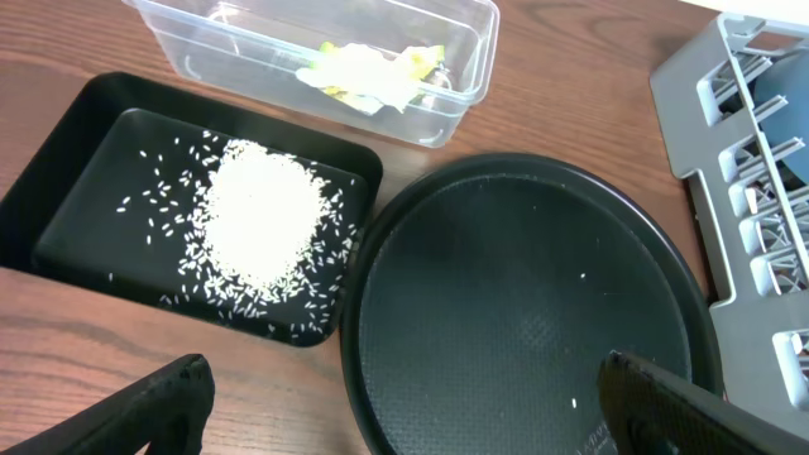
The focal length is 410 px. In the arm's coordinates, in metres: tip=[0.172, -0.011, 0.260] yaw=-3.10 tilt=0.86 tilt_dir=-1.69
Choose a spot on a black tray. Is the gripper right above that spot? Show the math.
Black tray: at (128, 115)
Spot straight below the gripper: (346, 387)
Error right in the picture ≈ -0.226 m
Error up in the picture ≈ 0.241 m
Picture right, in the arm's axes = (cos(yaw), sin(yaw)) = (cos(-3.10), sin(-3.10)) = (-0.999, -0.042)
Picture up, in the arm's axes = (-sin(yaw), cos(yaw)) = (0.042, -0.999)
Move = error right × picture right + error up × picture up = -0.226 × (-0.999, -0.042) + 0.241 × (0.042, -0.999) = (0.236, -0.231) m
Goal = tip + move = (0.172, -0.011) + (0.236, -0.231) = (0.408, -0.242) m
Distance to move = √(0.236² + (-0.231)²) = 0.330 m
Lined up (within 0.02 m)? 0.330 ≥ 0.02, so no
